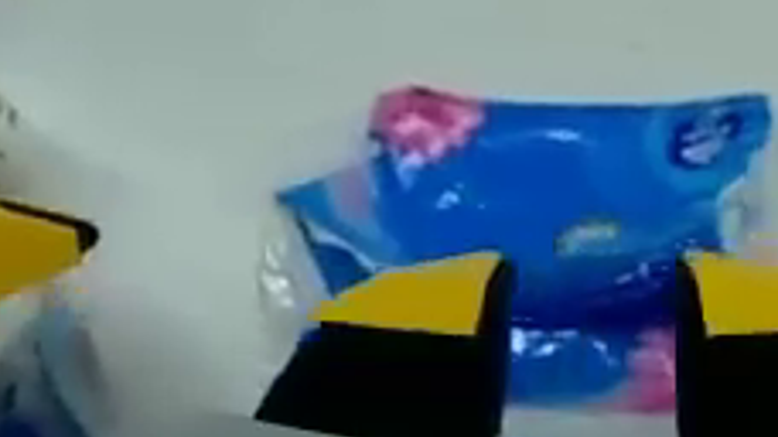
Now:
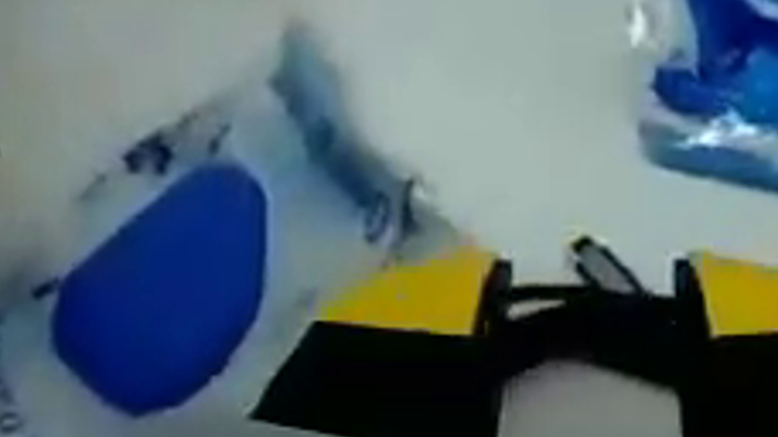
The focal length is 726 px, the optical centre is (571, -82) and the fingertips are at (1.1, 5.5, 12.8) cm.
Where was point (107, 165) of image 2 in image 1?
out of view
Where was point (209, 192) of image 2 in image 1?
out of view
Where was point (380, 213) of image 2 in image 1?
out of view
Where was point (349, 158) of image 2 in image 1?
[85, 432]
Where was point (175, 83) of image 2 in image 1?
out of view
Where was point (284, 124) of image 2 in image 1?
[45, 393]
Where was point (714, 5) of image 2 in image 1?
[339, 274]
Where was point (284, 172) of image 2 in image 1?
[55, 433]
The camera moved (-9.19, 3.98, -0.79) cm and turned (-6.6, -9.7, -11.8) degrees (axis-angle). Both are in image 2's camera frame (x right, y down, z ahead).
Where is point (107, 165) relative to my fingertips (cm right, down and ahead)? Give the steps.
Match in image 1: out of view, so can't triangulate
Estimated depth ≈ 24.9 cm
Right of the camera ≈ -19.8 cm
Down from the camera ≈ 10.5 cm
From the fingertips = (right, down, depth) - fingertips = (-19.8, 10.5, 24.9) - (1.1, 5.5, 12.8) = (-20.9, 5.0, 12.1) cm
Between the fingers? no
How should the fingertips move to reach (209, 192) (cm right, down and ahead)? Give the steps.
Match in image 1: out of view, so can't triangulate
Estimated depth ≈ 21.7 cm
Right of the camera ≈ -12.6 cm
Down from the camera ≈ 9.6 cm
From the fingertips = (right, down, depth) - fingertips = (-12.6, 9.6, 21.7) - (1.1, 5.5, 12.8) = (-13.7, 4.1, 8.9) cm
Between the fingers? no
